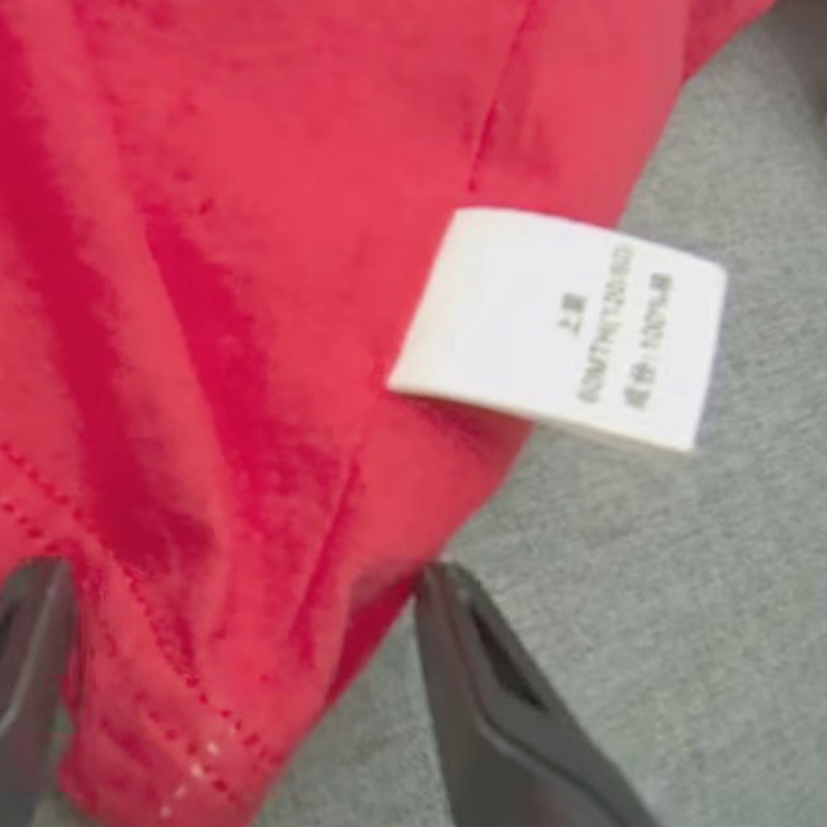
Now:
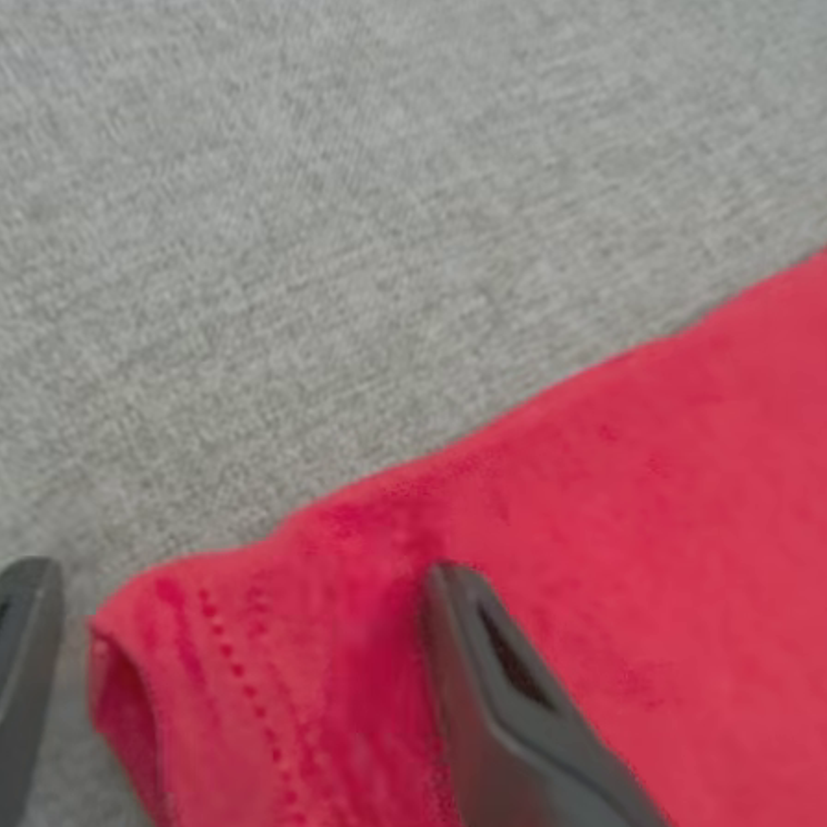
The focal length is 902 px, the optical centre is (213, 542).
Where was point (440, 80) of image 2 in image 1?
out of view
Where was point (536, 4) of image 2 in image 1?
out of view
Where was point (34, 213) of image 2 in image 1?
out of view
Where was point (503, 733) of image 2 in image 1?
on the gripper
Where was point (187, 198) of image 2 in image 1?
out of view
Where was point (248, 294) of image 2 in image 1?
out of view
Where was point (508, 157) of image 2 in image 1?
out of view
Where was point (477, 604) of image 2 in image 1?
on the gripper
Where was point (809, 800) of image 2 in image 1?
out of view
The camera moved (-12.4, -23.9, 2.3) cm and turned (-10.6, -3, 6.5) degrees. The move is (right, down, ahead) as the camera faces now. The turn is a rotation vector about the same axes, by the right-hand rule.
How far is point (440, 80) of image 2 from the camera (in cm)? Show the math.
Same point in image 1: out of view, so can't triangulate
Estimated depth ≈ 12.3 cm
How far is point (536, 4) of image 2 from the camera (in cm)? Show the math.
Same point in image 1: out of view, so can't triangulate
Estimated depth ≈ 13.3 cm
